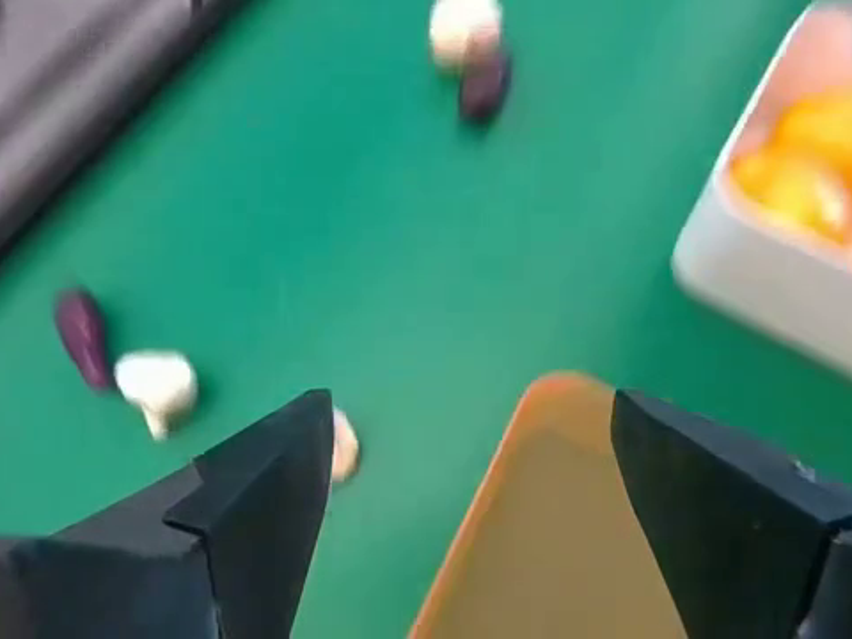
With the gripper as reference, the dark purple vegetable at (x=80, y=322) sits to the left.
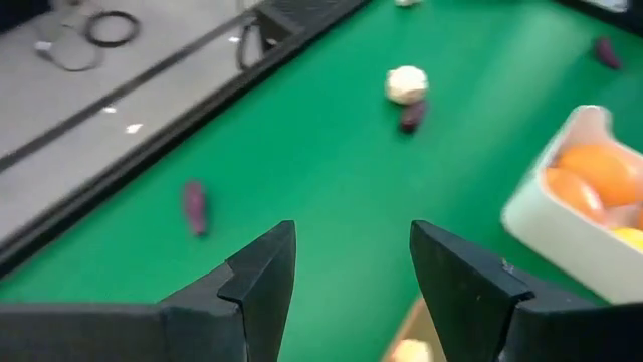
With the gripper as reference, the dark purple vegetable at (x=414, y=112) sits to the right.
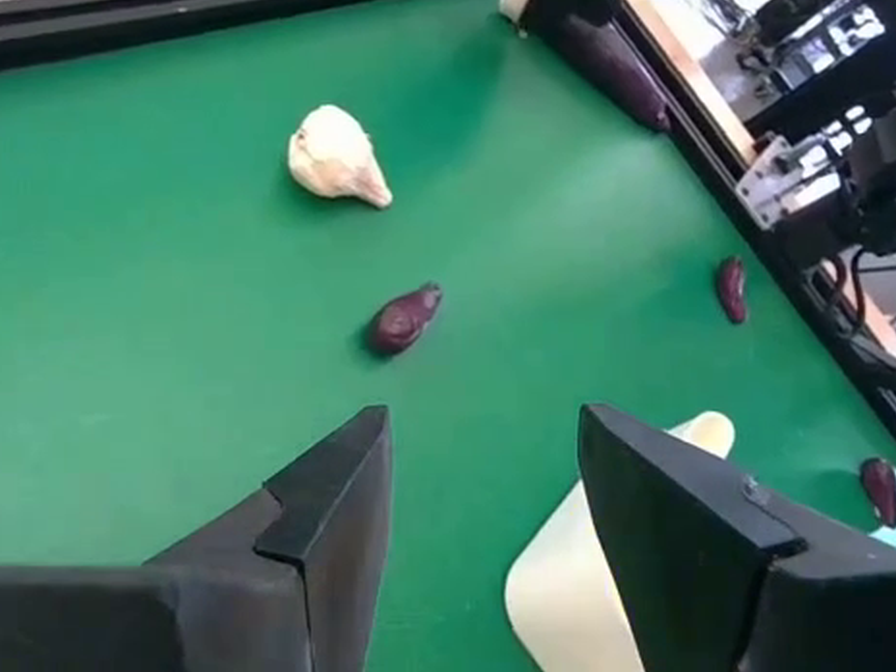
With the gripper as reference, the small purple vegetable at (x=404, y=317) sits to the left.
